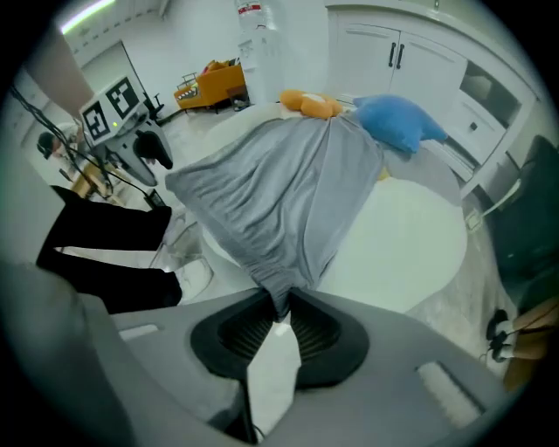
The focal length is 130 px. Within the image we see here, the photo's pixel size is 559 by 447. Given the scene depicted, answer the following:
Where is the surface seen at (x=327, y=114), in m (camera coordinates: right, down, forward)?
(0.197, -0.458, 0.434)

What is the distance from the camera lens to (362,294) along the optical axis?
0.135 meters

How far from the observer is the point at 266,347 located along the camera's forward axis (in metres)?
0.287

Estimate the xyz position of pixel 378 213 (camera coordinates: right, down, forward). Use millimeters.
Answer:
(152, -19, 175)

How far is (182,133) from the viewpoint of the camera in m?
1.198

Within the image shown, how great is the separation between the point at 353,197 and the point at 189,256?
1.748 feet

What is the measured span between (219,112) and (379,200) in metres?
2.054

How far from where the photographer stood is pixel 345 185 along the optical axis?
187mm

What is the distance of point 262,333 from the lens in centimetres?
8.8

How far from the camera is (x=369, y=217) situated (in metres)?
0.171

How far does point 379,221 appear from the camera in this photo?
0.170 m

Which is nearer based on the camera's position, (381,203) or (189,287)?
(381,203)

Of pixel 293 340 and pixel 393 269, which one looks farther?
pixel 293 340

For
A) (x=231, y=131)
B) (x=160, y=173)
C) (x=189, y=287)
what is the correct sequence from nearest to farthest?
(x=189, y=287)
(x=231, y=131)
(x=160, y=173)

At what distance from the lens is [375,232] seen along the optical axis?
6.44 inches

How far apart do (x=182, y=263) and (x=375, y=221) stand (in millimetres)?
585

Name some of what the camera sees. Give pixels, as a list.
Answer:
- fabric [279, 196]

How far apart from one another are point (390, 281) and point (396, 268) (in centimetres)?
2.1
